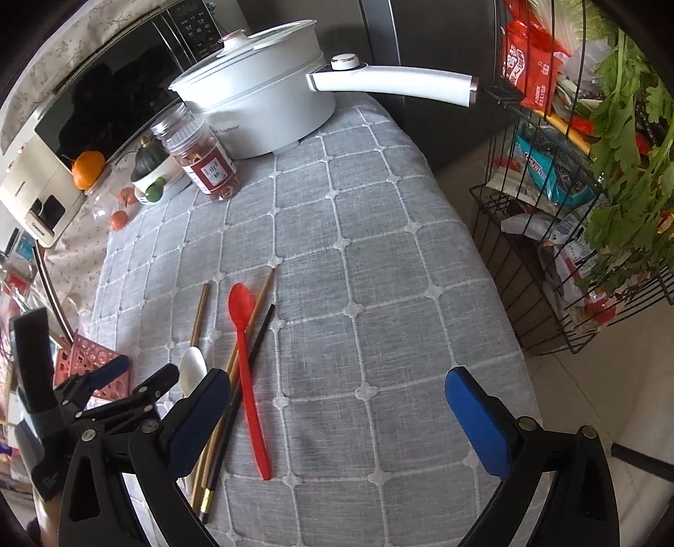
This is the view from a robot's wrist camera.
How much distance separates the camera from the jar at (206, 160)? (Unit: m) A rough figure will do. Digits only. 0.25
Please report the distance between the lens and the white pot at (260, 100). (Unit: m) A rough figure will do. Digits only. 0.24
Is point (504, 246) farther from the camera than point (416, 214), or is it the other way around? point (504, 246)
